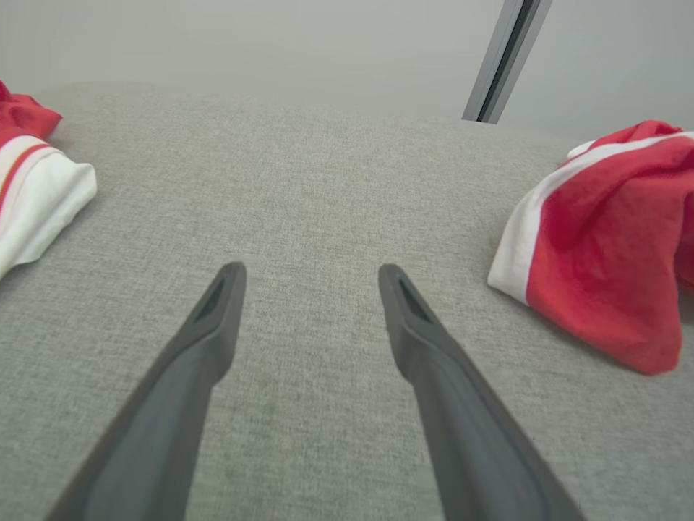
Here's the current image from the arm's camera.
Of point (x=257, y=449) and the garment at pixel (x=620, y=217), which lies nearer to the camera? point (x=257, y=449)
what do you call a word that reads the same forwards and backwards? a palindrome
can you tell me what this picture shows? two gripper fingers reach over a flat textured surface with bits of crumpled cloth on either side and a pale wall behind.
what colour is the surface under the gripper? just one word grey
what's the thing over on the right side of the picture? it's a crumpled piece of fabric with a pale edge, maybe part of some clothing.
